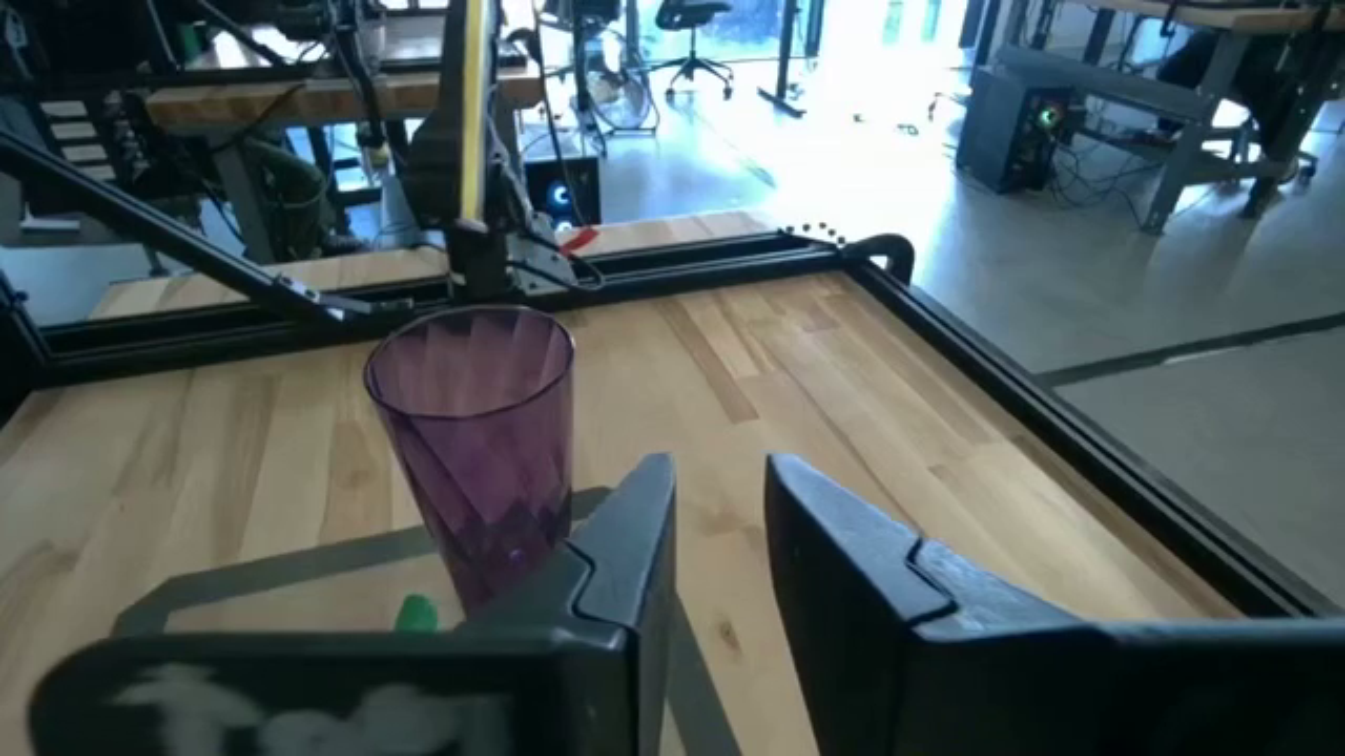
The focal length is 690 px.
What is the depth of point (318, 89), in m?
1.354
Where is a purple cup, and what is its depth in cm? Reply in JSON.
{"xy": [469, 387], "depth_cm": 34.0}
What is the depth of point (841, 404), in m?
0.527
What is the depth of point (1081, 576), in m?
0.393
